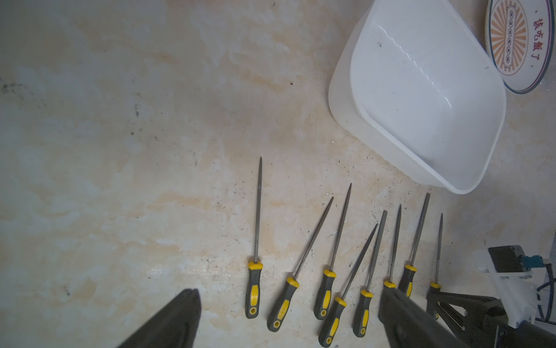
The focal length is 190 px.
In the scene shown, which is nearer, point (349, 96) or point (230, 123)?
point (349, 96)

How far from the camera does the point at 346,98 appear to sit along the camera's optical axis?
194mm

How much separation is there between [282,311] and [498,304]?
11.03 inches

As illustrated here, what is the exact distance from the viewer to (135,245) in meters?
0.191

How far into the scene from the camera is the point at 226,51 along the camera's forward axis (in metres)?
0.205

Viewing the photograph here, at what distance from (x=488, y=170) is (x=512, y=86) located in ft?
0.462

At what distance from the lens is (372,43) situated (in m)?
0.256

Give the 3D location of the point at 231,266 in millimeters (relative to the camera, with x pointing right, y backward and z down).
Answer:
(-58, -223, 92)

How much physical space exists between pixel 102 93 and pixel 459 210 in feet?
1.714

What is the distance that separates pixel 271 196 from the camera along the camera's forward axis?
0.233 meters

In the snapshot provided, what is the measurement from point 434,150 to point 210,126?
327 millimetres

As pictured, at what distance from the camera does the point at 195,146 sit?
203mm

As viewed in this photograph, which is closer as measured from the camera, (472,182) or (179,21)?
(179,21)

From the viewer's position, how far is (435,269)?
0.338 m

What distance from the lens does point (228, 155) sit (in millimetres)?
214

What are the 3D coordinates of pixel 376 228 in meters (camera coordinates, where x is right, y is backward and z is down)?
(0.139, -0.286, 0.064)

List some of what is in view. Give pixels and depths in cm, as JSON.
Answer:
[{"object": "white storage box", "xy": [420, 90], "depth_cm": 28.6}]

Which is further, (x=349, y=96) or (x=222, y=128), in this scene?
(x=222, y=128)
